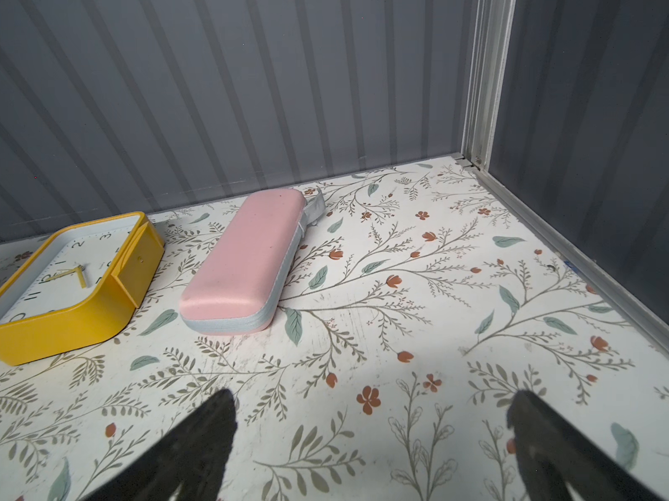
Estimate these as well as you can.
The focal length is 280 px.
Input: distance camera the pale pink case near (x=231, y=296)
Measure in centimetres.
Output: ~22.3 centimeters.
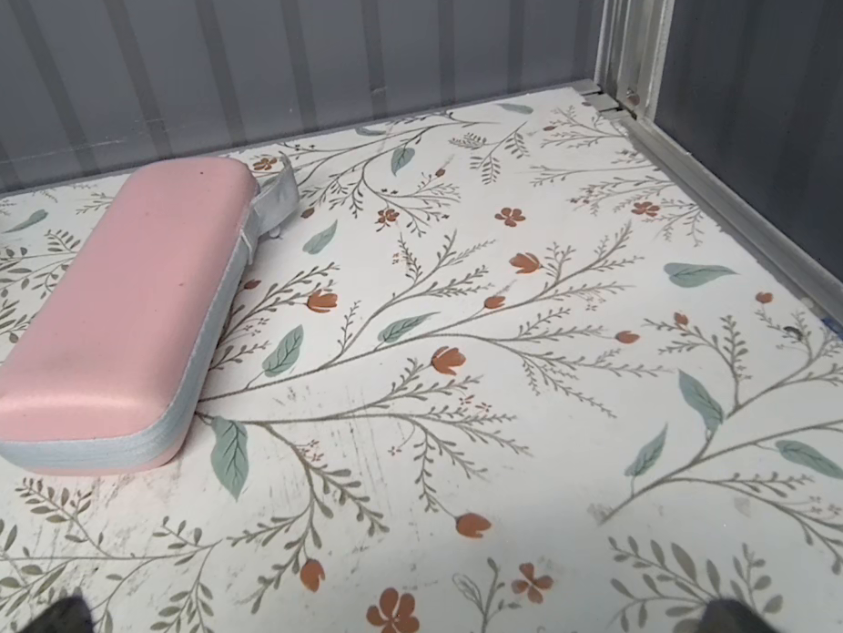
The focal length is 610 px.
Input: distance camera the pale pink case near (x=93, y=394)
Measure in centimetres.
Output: ~22.4 centimeters.
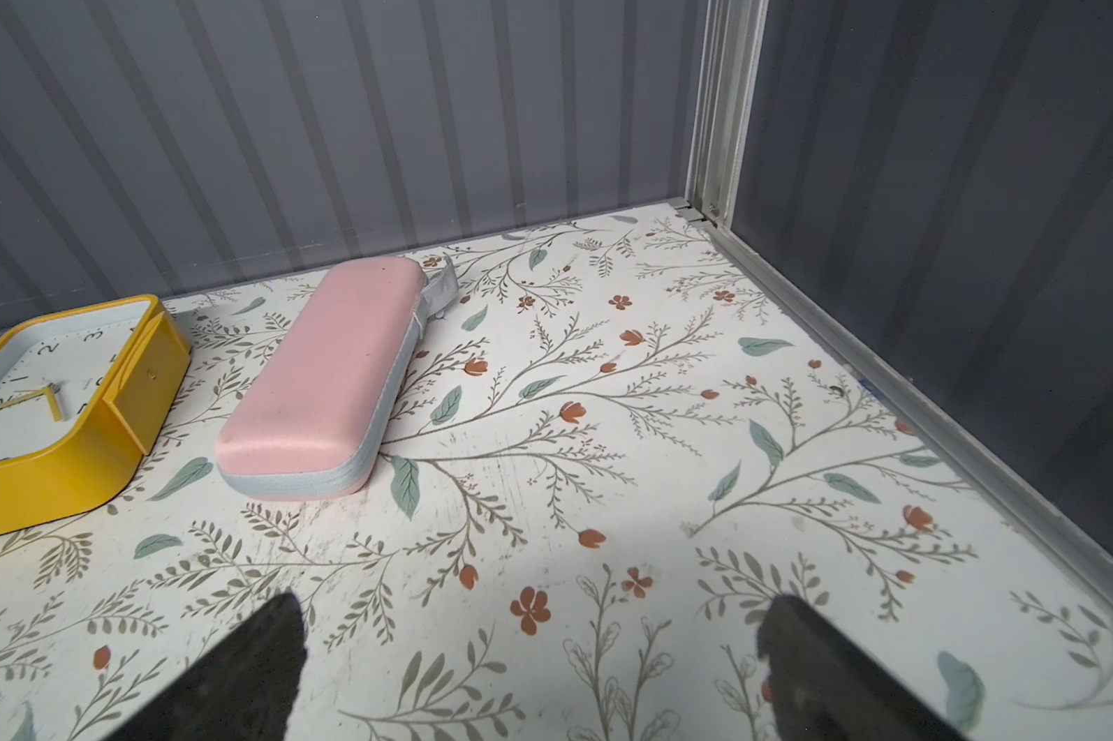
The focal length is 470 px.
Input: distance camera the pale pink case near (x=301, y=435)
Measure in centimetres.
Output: ~22.4 centimeters.
